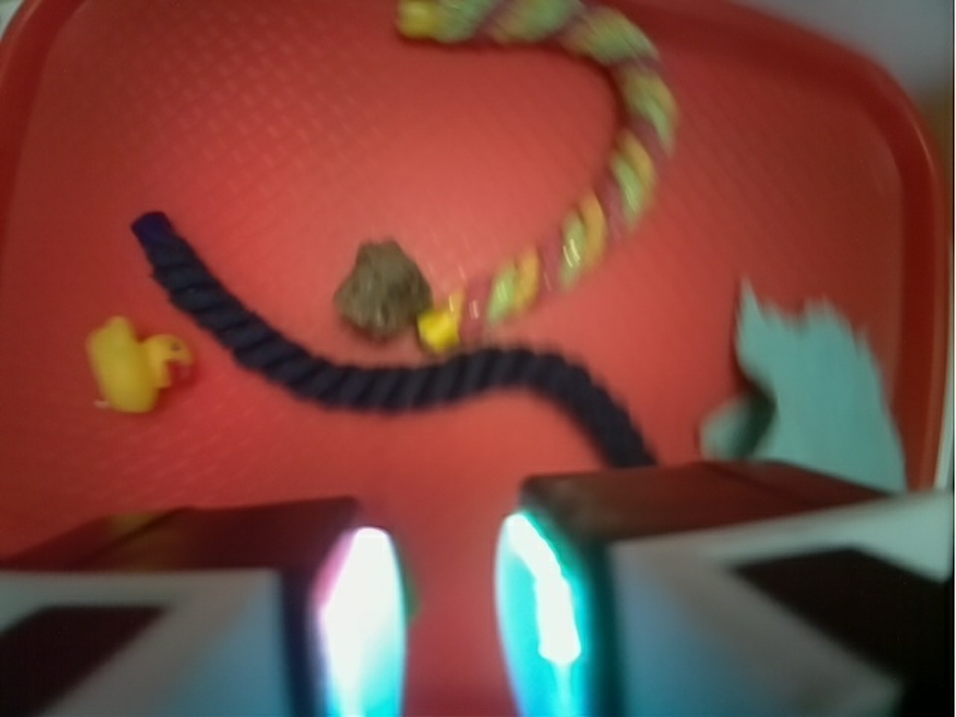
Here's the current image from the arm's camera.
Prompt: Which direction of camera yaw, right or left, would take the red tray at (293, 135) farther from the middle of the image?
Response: right

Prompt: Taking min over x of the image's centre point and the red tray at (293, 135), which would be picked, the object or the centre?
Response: the object

